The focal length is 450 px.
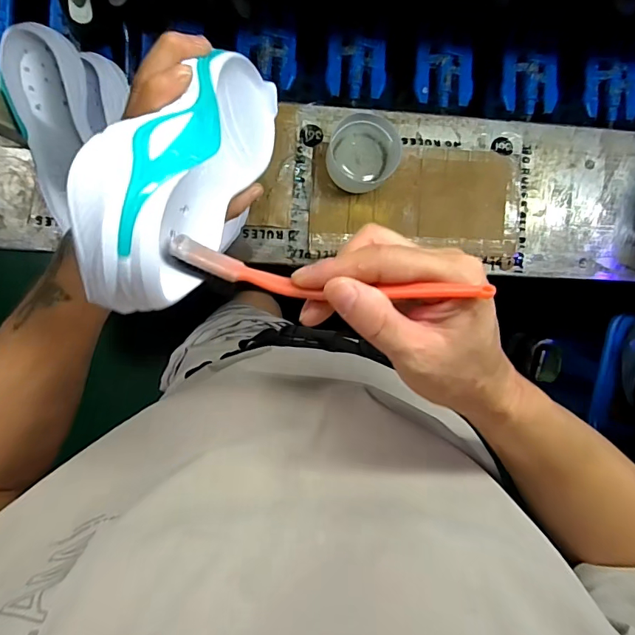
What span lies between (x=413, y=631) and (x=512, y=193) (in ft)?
1.987

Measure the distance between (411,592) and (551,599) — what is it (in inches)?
2.77

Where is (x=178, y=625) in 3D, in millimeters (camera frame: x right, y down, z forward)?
(-56, 124, 198)

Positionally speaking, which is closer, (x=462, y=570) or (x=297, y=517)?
(x=462, y=570)

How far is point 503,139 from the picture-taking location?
2.120ft

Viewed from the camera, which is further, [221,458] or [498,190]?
[498,190]

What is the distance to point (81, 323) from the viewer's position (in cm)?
36.0

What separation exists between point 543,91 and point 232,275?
2.211ft

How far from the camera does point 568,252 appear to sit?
0.671m

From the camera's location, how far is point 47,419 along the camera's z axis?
0.368m

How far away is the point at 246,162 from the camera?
346mm

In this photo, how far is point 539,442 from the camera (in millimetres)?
276

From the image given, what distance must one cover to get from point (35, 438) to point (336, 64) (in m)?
0.616

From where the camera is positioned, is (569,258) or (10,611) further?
(569,258)

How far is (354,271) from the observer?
8.95 inches

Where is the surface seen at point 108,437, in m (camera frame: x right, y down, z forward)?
(-0.141, 0.079, 0.319)

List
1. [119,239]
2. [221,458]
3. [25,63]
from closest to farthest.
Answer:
[119,239] → [221,458] → [25,63]

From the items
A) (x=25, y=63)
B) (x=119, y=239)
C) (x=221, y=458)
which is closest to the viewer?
(x=119, y=239)

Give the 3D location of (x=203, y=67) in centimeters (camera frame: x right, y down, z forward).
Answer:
(-7.1, -15.8, 27.3)

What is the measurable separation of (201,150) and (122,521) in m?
0.193

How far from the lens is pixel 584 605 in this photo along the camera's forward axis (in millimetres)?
226

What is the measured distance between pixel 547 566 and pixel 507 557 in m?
0.022

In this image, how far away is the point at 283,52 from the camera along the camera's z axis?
25.61 inches
